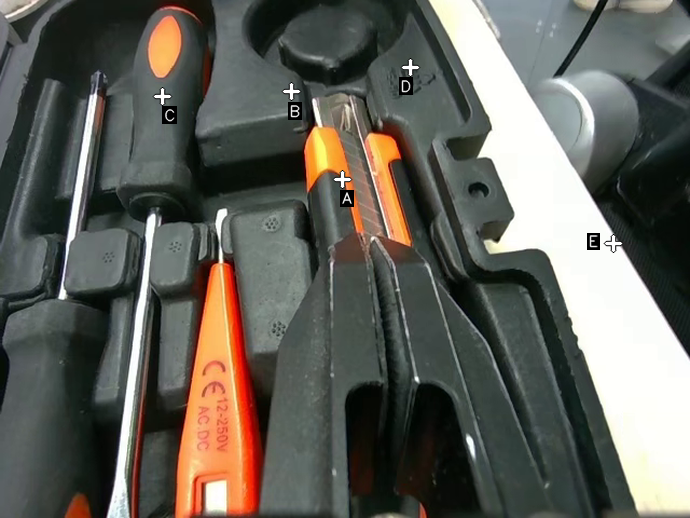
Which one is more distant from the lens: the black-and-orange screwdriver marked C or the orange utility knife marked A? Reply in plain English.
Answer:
Between the black-and-orange screwdriver marked C and the orange utility knife marked A, the object deeper in the scene is the black-and-orange screwdriver.
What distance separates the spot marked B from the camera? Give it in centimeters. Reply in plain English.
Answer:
The distance between the lens and the spot marked B is 13.9 cm.
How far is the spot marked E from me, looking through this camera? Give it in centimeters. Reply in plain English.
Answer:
Seen from the camera, the spot marked E lies at a depth of 12.8 cm.
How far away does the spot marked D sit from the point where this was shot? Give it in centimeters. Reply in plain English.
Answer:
Along the camera's viewing axis, the spot marked D is 14.7 cm out.
